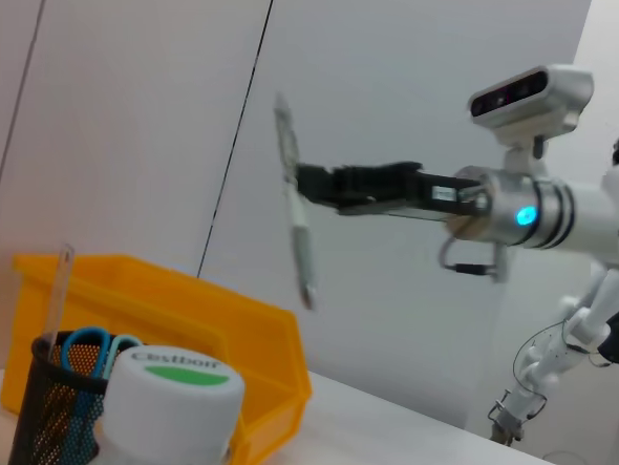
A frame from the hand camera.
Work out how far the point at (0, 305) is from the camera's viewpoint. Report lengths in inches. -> 22.0
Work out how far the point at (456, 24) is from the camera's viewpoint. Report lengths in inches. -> 32.4
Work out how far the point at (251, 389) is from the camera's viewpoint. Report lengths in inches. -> 21.4
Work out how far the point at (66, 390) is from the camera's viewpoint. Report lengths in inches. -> 13.4
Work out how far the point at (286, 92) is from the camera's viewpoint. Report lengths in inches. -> 34.5
